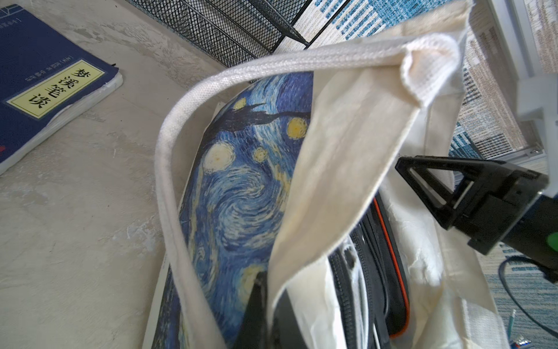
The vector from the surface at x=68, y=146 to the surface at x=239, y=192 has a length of 22.7 cm.
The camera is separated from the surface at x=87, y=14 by 29.7 cm.
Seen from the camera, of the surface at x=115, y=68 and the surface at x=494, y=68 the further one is the surface at x=494, y=68.
